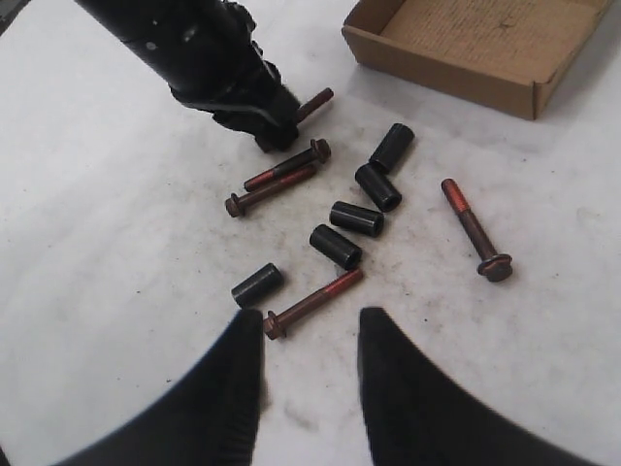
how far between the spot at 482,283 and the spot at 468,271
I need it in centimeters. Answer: Around 1.2cm
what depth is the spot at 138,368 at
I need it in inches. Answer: Around 13.8in
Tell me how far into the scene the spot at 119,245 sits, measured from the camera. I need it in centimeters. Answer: Around 40.8cm
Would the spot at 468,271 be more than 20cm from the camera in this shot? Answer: Yes
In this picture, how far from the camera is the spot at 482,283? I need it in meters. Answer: Around 0.291m
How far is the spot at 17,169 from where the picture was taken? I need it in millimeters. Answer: Around 507mm
